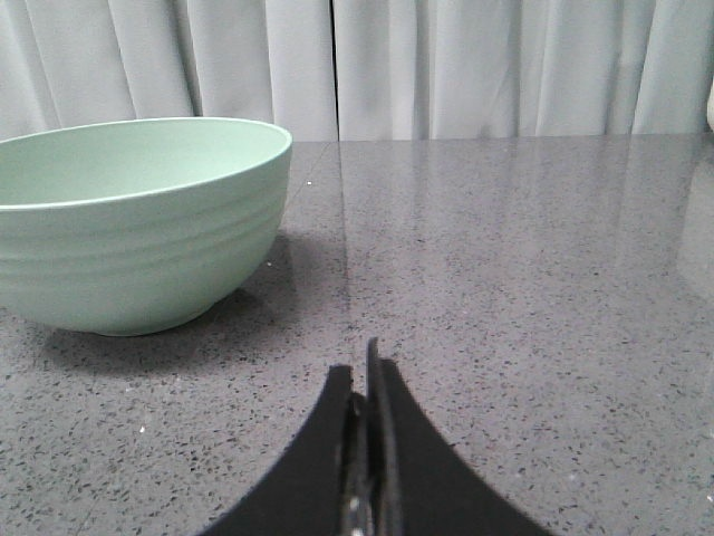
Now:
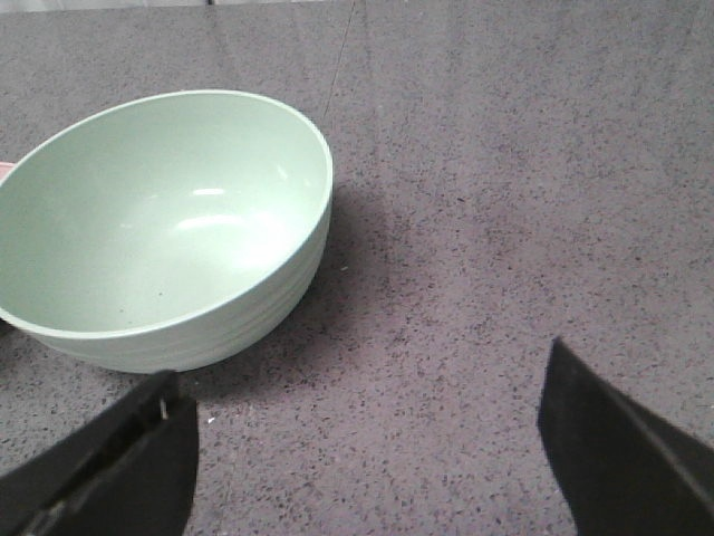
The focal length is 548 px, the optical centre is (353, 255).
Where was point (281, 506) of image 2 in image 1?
[195, 459]
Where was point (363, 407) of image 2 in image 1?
[307, 376]
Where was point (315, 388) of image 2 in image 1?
[255, 363]
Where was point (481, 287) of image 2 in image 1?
[440, 292]
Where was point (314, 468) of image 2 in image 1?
[242, 426]
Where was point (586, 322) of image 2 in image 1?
[549, 313]
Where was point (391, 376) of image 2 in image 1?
[341, 353]
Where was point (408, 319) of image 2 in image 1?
[364, 314]
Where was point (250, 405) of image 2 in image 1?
[177, 378]
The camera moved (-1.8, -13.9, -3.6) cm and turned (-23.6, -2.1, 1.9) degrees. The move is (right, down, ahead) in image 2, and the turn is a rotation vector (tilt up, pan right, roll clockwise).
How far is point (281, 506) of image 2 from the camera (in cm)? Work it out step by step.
Same point in image 1: (195, 459)
Lens distortion: small
With the camera's turn undone = (195, 459) rotated by (23.6, 2.1, -1.9) degrees = (229, 228)
Shift in y = 228 − 506 = -278 px
Pixels from centre = 228 − 255 = -27 px
Depth = (focal length × move down − pixels from centre × move ahead) ÷ shift = (548 × (-13.9) − (-27) × (-3.6)) ÷ (-278) = (-7617.2 − 97.2) ÷ (-278) = -7714.4 ÷ (-278) = 27.7 cm
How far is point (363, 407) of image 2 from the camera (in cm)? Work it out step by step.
Same point in image 1: (307, 376)
Lens distortion: small
With the camera's turn undone = (307, 376) rotated by (23.6, 2.1, -1.9) degrees = (328, 148)
Shift in y = 148 − 407 = -259 px
Pixels from centre = 148 − 255 = -107 px
Depth = (focal length × move down − pixels from centre × move ahead) ÷ shift = (548 × (-13.9) − (-107) × (-3.6)) ÷ (-259) = (-7617.2 − 385.2) ÷ (-259) = -8002.4 ÷ (-259) = 30.9 cm
